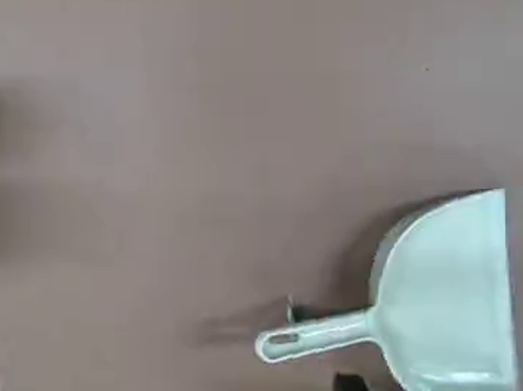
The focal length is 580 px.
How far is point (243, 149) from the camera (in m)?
0.62
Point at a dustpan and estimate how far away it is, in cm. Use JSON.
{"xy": [439, 317], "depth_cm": 63.2}
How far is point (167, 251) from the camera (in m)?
0.63
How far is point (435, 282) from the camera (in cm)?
62.8
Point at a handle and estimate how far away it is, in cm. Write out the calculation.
Pixel: (343, 329)
Edges: (256, 349), (372, 323)
Size in the image = √((372 - 256)² + (349 - 323)²) = 119 px
Physical size ≈ 11.9 cm
Distance = focal length × physical size / size in the image = 580 × 11.9 / 119 = 58.0 cm
